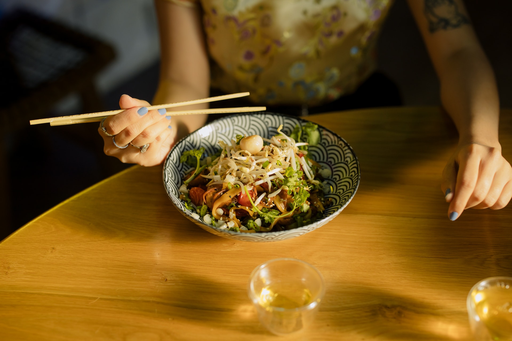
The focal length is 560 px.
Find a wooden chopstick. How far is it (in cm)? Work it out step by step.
Location: (150, 108)
Edge pixels: (30, 123), (248, 94)
Size in the image = √((248 − 30)² + (123 − 94)²) = 220 px
Real size ≈ 22.4 cm
Depth = focal length × real size / size in the image = 560 × 22.4 / 220 = 57.0 cm
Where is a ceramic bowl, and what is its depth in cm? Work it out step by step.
Location: (268, 129)
Edge pixels: (166, 159), (360, 175)
Size in the image = √((360 − 166)² + (175 − 159)²) = 195 px
Real size ≈ 21.7 cm
Depth = focal length × real size / size in the image = 560 × 21.7 / 195 = 62.3 cm
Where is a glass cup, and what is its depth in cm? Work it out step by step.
Location: (286, 294)
Edge pixels: (284, 258), (287, 334)
Size in the image = √((287 − 284)² + (334 − 258)²) = 76 px
Real size ≈ 6.6 cm
Depth = focal length × real size / size in the image = 560 × 6.6 / 76 = 48.6 cm
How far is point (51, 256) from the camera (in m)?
0.56
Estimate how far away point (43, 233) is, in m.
0.59
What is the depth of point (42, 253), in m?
0.56
